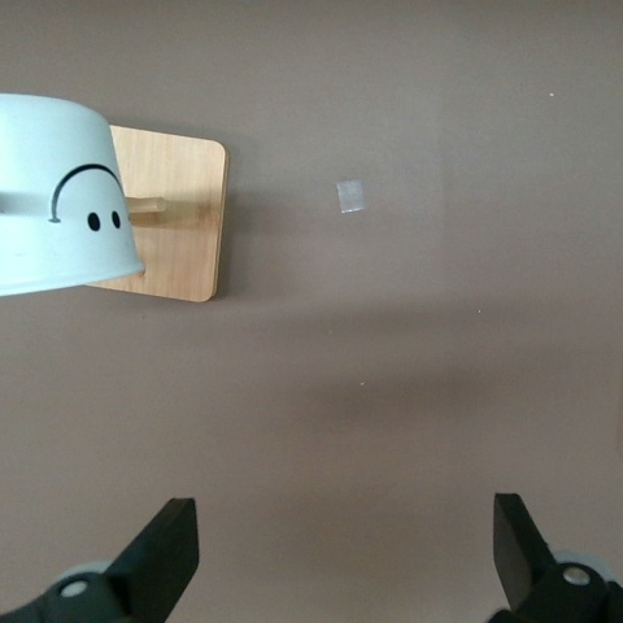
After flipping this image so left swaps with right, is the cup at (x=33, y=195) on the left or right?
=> right
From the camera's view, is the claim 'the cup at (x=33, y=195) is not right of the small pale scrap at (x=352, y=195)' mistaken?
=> no
